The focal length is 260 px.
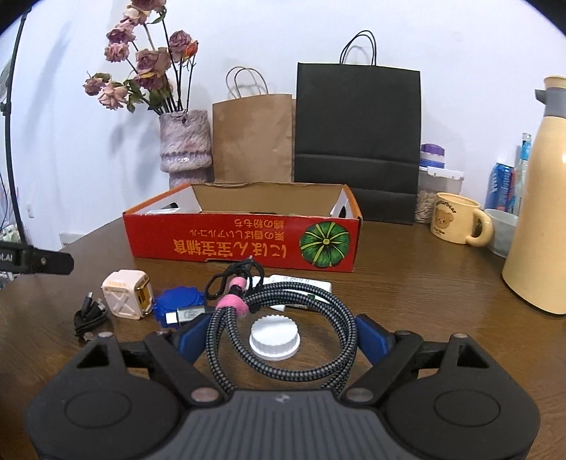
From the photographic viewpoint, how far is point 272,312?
0.251 metres

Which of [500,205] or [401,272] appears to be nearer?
[401,272]

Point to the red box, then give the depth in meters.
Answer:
(244, 244), 0.323 meters

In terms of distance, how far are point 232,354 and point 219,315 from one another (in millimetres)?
81

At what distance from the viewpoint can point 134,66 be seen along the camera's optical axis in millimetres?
575

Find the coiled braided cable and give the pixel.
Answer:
[287, 374]

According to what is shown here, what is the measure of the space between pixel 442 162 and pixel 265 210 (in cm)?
38.9

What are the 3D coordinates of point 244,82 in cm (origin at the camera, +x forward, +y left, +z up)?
(55.8, 10.0, 43.7)

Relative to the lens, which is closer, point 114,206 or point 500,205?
point 500,205

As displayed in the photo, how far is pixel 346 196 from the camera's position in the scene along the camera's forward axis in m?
0.430

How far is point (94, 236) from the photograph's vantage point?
0.457 metres

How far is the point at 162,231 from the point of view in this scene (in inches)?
13.02

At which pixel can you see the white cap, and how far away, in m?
(275, 338), 0.198 m

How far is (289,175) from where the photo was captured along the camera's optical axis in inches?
22.28

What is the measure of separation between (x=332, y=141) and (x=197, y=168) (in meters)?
0.326

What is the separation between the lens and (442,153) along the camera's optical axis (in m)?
0.441

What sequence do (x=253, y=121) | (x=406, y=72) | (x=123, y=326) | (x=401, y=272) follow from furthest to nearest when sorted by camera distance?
(x=253, y=121), (x=406, y=72), (x=401, y=272), (x=123, y=326)

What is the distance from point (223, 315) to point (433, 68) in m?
0.692

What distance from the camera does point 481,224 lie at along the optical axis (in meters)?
0.392

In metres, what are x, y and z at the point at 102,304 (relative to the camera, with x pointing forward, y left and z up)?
(0.229, 0.194, -0.052)
